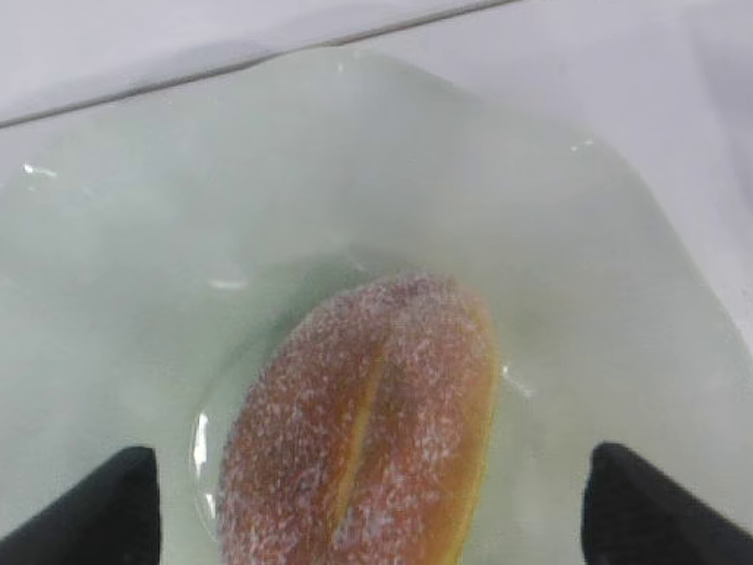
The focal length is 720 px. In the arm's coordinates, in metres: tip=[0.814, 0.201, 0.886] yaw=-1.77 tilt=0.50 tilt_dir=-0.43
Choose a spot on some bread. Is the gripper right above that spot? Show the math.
Bread: pixel (359, 461)
Spot straight below the gripper: (349, 471)
Gap right in the picture ≈ 0.003 m
Gap up in the picture ≈ 0.002 m
Picture right, in the arm's axes = (cos(yaw), sin(yaw)) = (cos(-1.77), sin(-1.77)) = (-0.198, -0.980)
Picture up, in the arm's axes = (-sin(yaw), cos(yaw)) = (0.980, -0.198)
Move = gap right × picture right + gap up × picture up = 0.003 × (-0.198, -0.980) + 0.002 × (0.980, -0.198) = (0.001, -0.003) m
New position = tip + move = (0.814, 0.201) + (0.001, -0.003) = (0.815, 0.198) m
Distance to move = √(0.001² + (-0.003)²) = 0.003 m
Lined up (within 0.02 m)? 0.003 < 0.02, so yes
